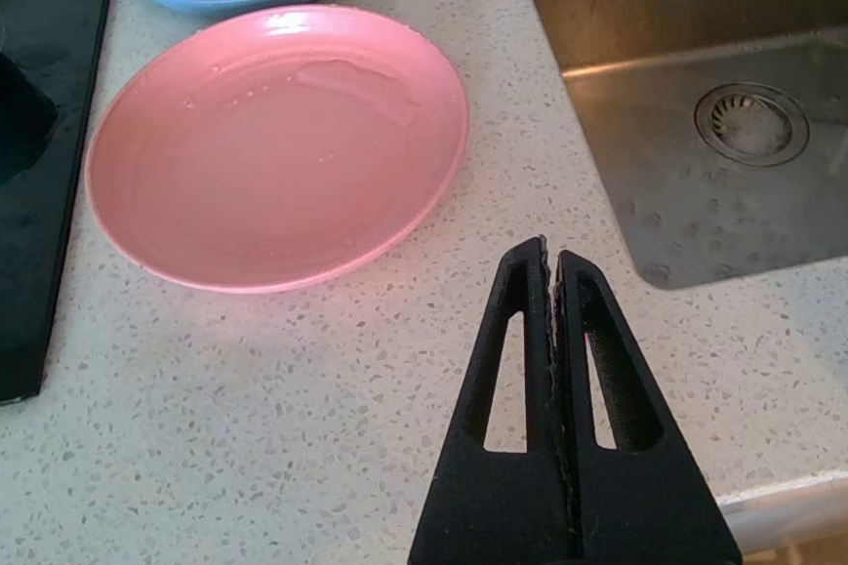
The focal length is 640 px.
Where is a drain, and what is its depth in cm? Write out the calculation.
Location: (747, 118)
Opposite edges: (696, 124), (807, 124)
Apparent span = 807 - 696 = 111 px
Physical span ≈ 11.5 cm
Depth = focal length × physical span / apparent span = 640 × 11.5 / 111 = 66.3 cm
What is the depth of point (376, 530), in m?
0.256
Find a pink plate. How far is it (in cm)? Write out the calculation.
Location: (274, 157)
Opposite edges: (95, 210), (462, 88)
Apparent span = √((462 - 95)² + (210 - 88)²) = 387 px
Physical span ≈ 20.0 cm
Depth = focal length × physical span / apparent span = 640 × 20.0 / 387 = 33.1 cm
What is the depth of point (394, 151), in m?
0.361
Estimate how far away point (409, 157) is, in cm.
35.7
